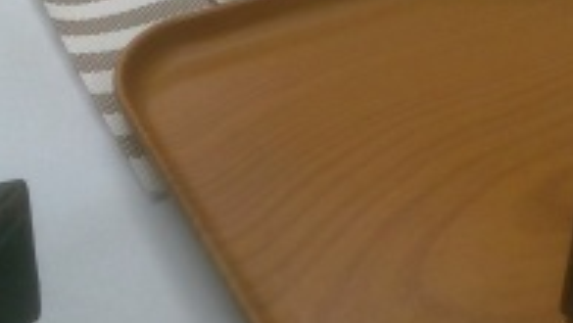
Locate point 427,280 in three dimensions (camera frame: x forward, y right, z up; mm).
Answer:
(175, 38, -32)

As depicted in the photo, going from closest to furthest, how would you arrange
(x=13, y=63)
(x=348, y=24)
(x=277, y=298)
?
(x=277, y=298)
(x=13, y=63)
(x=348, y=24)

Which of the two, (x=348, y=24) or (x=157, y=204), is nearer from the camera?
(x=157, y=204)

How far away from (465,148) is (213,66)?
0.089m

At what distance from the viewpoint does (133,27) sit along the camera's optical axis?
239mm

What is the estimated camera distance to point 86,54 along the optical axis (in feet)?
0.738

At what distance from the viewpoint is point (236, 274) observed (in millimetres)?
169

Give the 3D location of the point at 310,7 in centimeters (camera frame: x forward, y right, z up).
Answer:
(24.6, 0.9, 5.9)

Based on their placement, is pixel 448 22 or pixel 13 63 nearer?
pixel 13 63

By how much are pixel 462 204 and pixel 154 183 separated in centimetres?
9.2

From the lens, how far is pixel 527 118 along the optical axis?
221 mm

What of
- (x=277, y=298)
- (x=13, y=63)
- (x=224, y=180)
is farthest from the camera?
(x=13, y=63)

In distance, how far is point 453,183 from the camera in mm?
198

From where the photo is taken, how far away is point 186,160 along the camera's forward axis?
19.2 cm

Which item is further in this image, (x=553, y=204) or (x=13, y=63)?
(x=13, y=63)

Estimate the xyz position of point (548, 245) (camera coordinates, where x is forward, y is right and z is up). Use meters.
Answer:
(0.187, 0.074, -0.024)

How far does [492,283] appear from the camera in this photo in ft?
0.578

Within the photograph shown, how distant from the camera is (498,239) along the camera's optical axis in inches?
7.34

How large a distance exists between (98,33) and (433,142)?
0.127 meters

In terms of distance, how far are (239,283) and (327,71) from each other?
0.091m

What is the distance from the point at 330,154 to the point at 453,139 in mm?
42

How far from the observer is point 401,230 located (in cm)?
18.5

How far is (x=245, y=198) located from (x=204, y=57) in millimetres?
63
